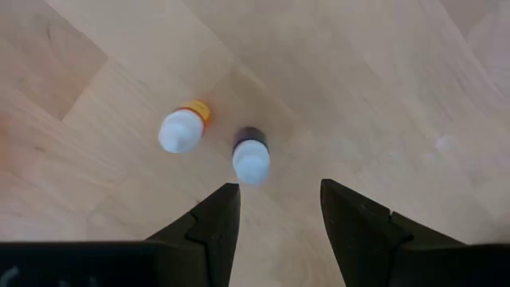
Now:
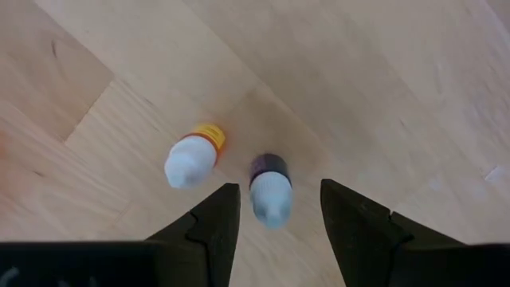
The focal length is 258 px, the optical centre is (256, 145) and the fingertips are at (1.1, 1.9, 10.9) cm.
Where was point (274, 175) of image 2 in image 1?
[254, 143]
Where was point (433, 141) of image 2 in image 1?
[391, 115]
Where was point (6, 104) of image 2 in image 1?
[5, 84]
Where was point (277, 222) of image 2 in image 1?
[255, 182]
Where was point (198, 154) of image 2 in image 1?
[187, 124]
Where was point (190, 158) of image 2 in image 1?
[182, 127]
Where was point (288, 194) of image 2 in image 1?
[266, 160]
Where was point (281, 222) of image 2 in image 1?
[258, 183]
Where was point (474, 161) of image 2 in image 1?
[425, 131]
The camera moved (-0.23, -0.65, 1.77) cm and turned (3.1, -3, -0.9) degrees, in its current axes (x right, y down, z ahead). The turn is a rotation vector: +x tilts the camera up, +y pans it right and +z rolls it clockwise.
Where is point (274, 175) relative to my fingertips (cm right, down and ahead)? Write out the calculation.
Match in image 1: (254, 143)
Lens distortion: small
Without the rotation = (254, 143) rotated by (-3.1, 3, 0.9) degrees = (267, 157)
Parallax in y = 157 - 175 = -18 px
Pixels from centre = 157 - 145 = 12 px
Depth = (focal length · move down - pixels from centre · move ahead) / parallax = (258 · (-0.65) - 12 · 1.77) / (-18) = (-167.7 - 21.24) / (-18) = -188.94 / (-18) = 10.5 cm
Right of the camera = (x - centre x) · depth / focal length = (274 - 256) · 10.5 / 258 = 0.7 cm
Down from the camera = (y - centre y) · depth / focal length = (175 - 145) · 10.5 / 258 = 1.2 cm
Offset = (right, down, depth) - fingertips = (0.7, 1.2, 10.5) - (1.1, 1.9, 10.9) = (-0.4, -0.7, -0.4) cm
Would the fingertips close on that exact spot? yes
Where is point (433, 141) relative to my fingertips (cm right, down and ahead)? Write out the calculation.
Match in image 1: (391, 115)
Lens distortion: small
Without the rotation = (391, 115) rotated by (-3.1, 3, 0.9) degrees = (408, 131)
Parallax in x = 408 - 433 = -25 px
Pixels from centre = 408 - 256 = 152 px
Depth = (focal length · move right - pixels from centre · move ahead) / parallax = (258 · (-0.23) - 152 · 1.77) / (-25) = (-59.34 - 269.04) / (-25) = -328.38 / (-25) = 13.1 cm
Right of the camera = (x - centre x) · depth / focal length = (433 - 256) · 13.1 / 258 = 9.0 cm
Down from the camera = (y - centre y) · depth / focal length = (141 - 145) · 13.1 / 258 = -0.2 cm
Offset = (right, down, depth) - fingertips = (9.0, -0.2, 13.1) - (1.1, 1.9, 10.9) = (7.9, -2.1, 2.2) cm
Would the fingertips close on that exact spot? no
